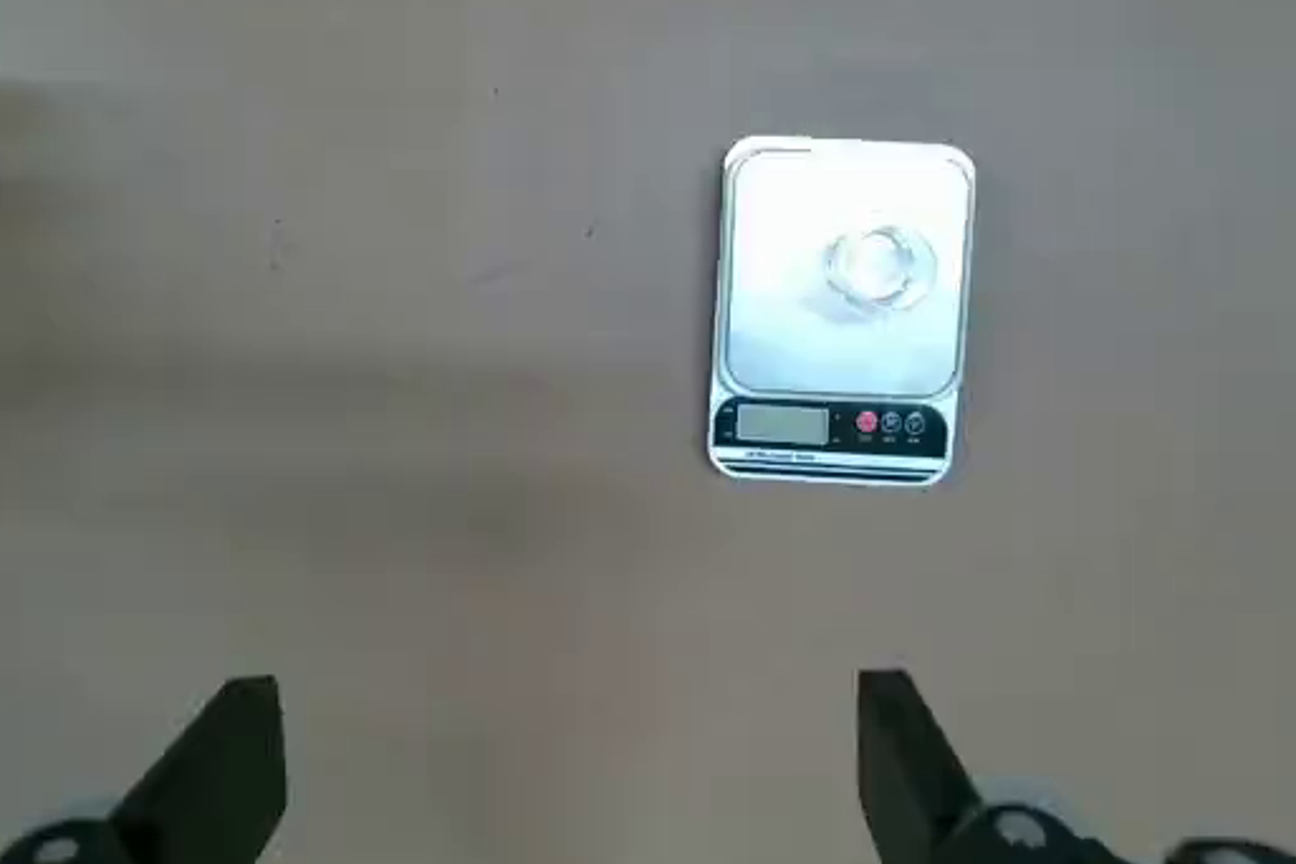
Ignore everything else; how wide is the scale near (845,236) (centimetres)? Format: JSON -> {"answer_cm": 14.4}
